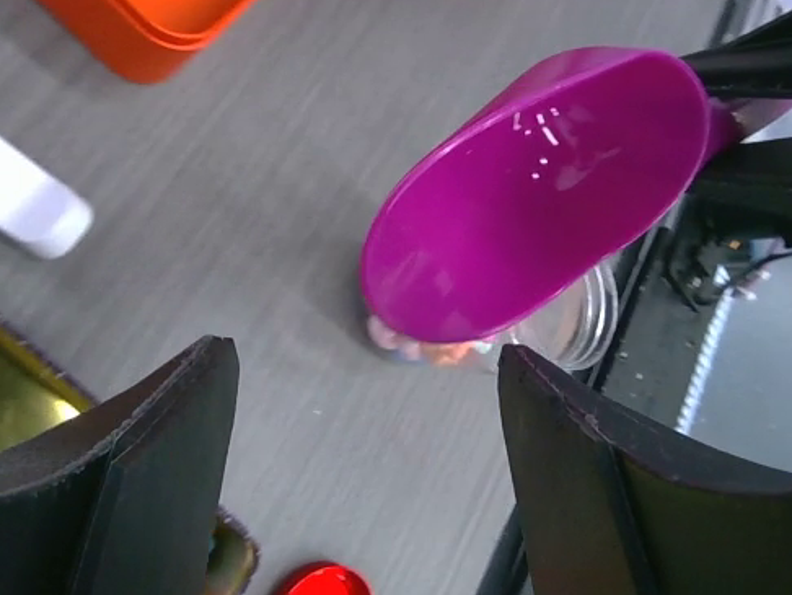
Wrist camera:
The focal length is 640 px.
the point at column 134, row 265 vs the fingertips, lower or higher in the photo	higher
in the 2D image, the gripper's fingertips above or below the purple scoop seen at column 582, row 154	below
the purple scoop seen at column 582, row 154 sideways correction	6.4 cm right
